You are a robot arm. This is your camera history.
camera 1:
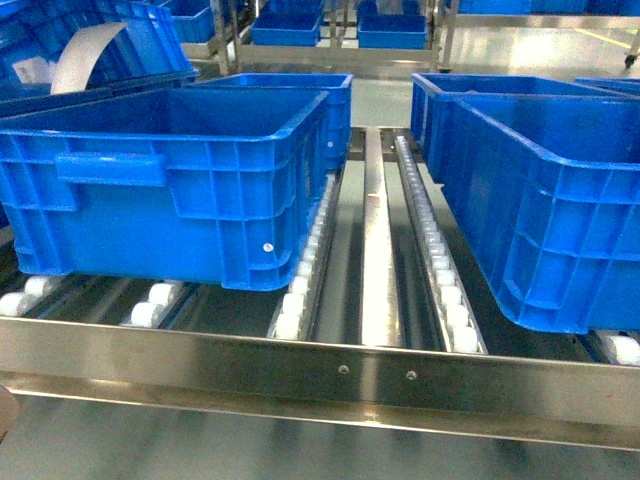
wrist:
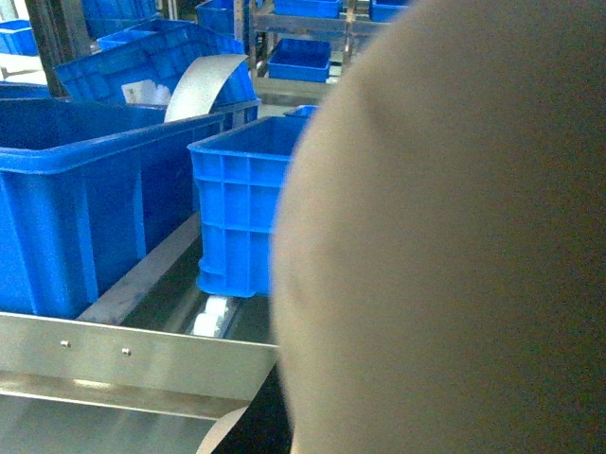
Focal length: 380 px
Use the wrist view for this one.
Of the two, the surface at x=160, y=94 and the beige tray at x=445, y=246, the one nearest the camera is the beige tray at x=445, y=246.
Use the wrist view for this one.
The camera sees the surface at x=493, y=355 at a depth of 5cm.
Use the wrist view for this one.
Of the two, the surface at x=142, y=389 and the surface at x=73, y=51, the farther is the surface at x=73, y=51.
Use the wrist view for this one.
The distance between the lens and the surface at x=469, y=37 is 6cm.
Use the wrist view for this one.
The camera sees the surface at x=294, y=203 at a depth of 7cm.
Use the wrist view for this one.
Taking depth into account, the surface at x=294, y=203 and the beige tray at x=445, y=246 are 3cm apart.
